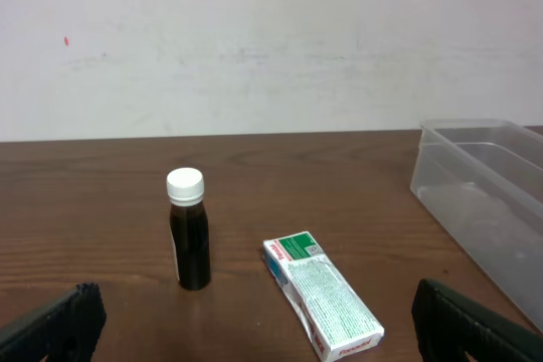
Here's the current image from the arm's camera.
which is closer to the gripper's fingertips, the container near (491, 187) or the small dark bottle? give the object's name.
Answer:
small dark bottle
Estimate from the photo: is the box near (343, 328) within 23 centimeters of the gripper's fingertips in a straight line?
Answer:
Yes
